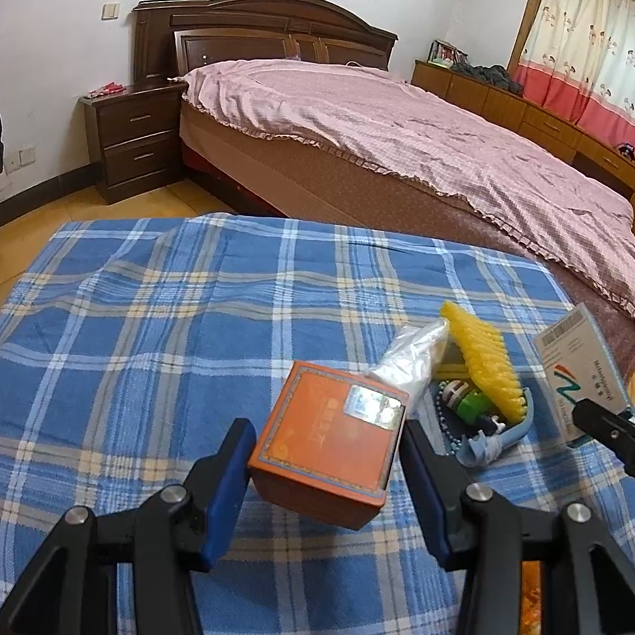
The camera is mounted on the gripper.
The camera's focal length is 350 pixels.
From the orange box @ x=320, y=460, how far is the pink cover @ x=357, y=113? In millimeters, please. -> 1212
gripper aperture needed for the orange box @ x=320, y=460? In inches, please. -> 1.6
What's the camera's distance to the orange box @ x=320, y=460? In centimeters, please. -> 10.0
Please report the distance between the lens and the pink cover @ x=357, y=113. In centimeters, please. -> 100.5
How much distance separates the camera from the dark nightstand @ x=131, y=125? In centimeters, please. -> 111.5
